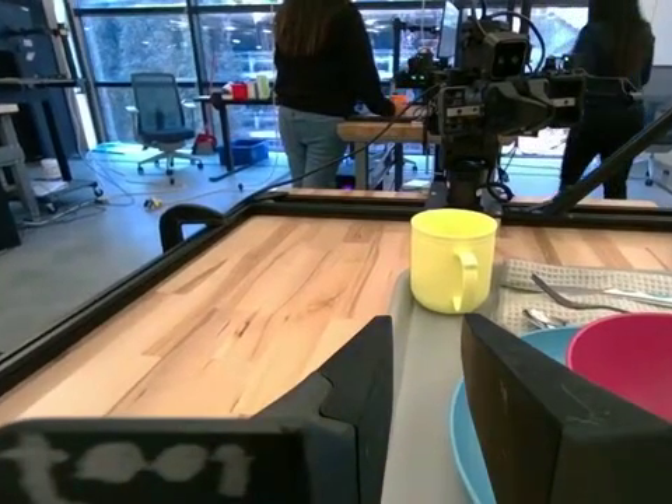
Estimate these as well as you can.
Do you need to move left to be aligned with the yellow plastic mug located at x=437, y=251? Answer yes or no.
No
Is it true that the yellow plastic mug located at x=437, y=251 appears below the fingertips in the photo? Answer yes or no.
No
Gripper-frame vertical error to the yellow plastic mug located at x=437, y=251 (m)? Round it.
Down: 0.09 meters
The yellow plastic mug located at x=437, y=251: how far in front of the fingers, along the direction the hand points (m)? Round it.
About 0.31 meters
